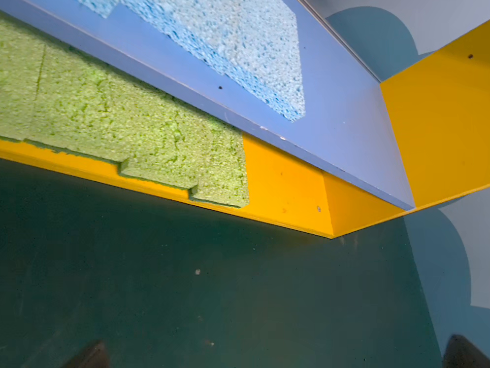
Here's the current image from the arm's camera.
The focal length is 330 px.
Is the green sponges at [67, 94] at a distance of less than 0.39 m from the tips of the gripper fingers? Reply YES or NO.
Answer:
YES
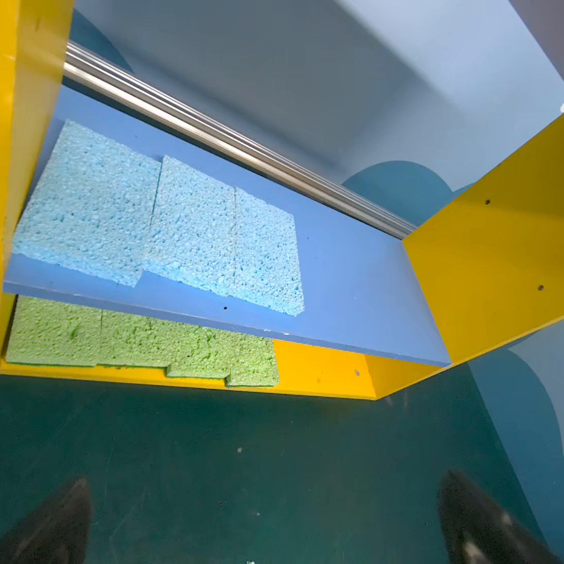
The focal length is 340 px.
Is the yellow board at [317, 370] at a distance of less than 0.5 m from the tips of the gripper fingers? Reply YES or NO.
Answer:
YES
